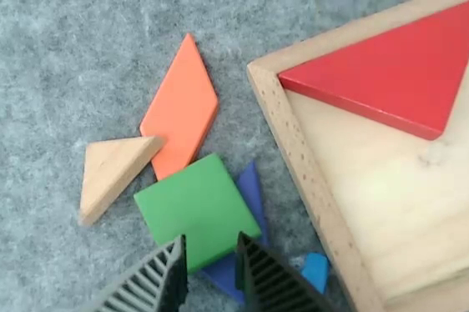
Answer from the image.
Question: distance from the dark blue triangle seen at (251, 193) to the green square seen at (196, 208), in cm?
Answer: About 2.4cm

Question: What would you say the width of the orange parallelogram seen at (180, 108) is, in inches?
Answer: About 1.1in

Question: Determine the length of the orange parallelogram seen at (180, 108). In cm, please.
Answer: About 4.9cm

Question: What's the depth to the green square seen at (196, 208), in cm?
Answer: About 13.7cm

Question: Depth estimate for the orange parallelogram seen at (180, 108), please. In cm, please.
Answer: About 15.7cm

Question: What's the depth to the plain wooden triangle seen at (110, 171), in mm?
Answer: About 153mm

